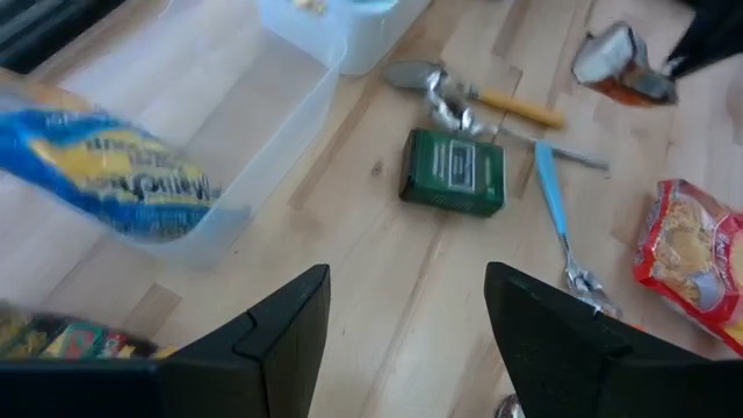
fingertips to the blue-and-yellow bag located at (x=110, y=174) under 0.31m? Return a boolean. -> true
